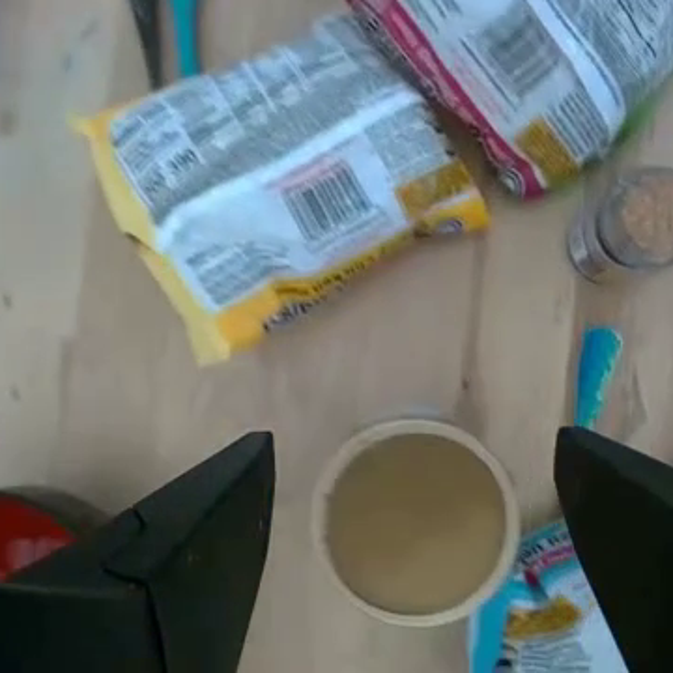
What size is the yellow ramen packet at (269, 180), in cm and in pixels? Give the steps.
Real size ~ 12.6 cm
Edge pixels: (139, 246), (423, 103)
Apparent size = sqrt((423 - 139)**2 + (246 - 103)**2) = 318 px
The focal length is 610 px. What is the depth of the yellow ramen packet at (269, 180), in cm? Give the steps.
Distance = focal length * real size / apparent size = 610 * 12.6 / 318 = 24.2 cm
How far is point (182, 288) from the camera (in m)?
0.23
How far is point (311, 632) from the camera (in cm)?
27.9
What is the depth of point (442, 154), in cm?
24.4
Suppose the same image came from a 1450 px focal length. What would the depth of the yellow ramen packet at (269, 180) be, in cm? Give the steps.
Distance = focal length * real size / apparent size = 1450 * 12.6 / 318 = 57.5 cm
